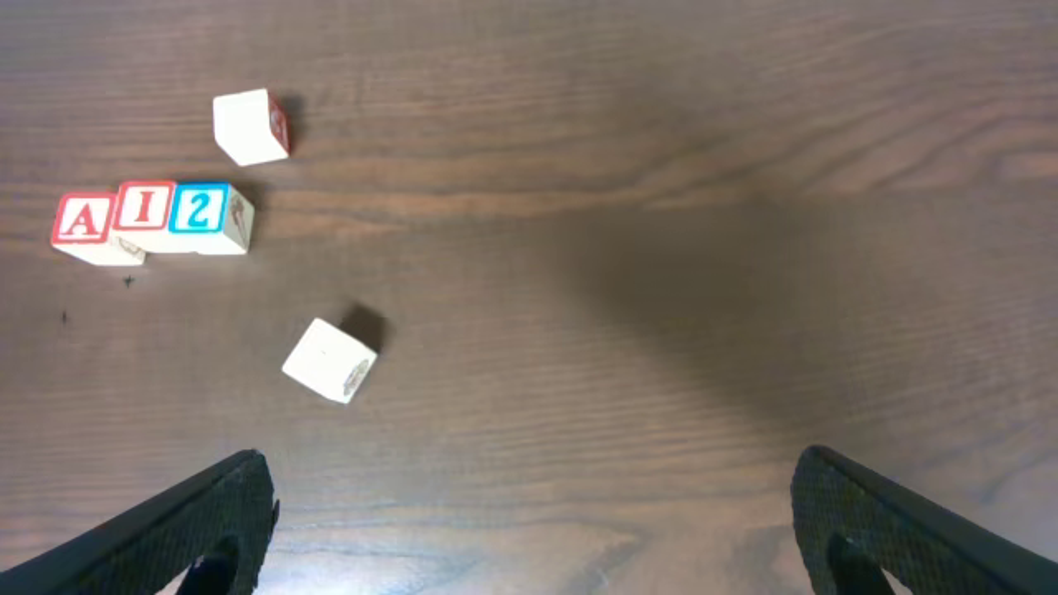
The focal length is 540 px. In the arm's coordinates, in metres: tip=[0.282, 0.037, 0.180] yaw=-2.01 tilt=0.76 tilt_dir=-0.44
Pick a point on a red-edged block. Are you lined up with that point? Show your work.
Red-edged block: at (83, 237)
Spot straight below the gripper: (524, 483)
Error right in the picture ≈ -0.231 m
Error up in the picture ≈ 0.120 m
Picture right, in the arm's axes = (cos(yaw), sin(yaw)) = (cos(-2.01), sin(-2.01)) = (-0.425, -0.905)
Picture up, in the arm's axes = (-sin(yaw), cos(yaw)) = (0.905, -0.425)
Move = error right × picture right + error up × picture up = -0.231 × (-0.425, -0.905) + 0.120 × (0.905, -0.425) = (0.207, 0.158) m
New position = tip + move = (0.282, 0.037) + (0.207, 0.158) = (0.489, 0.195) m
Distance to move = √(0.207² + 0.158²) = 0.260 m
Lined up (within 0.02 m)? 0.260 ≥ 0.02, so no
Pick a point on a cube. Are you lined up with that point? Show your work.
Cube: at (328, 364)
Spot straight below the gripper: (524, 483)
Error right in the picture ≈ -0.095 m
Error up in the picture ≈ 0.055 m
Picture right, in the arm's axes = (cos(yaw), sin(yaw)) = (cos(-2.01), sin(-2.01)) = (-0.425, -0.905)
Picture up, in the arm's axes = (-sin(yaw), cos(yaw)) = (0.905, -0.425)
Move = error right × picture right + error up × picture up = -0.095 × (-0.425, -0.905) + 0.055 × (0.905, -0.425) = (0.090, 0.063) m
New position = tip + move = (0.282, 0.037) + (0.090, 0.063) = (0.372, 0.100) m
Distance to move = √(0.090² + 0.063²) = 0.110 m
Lined up (within 0.02 m)? 0.110 ≥ 0.02, so no
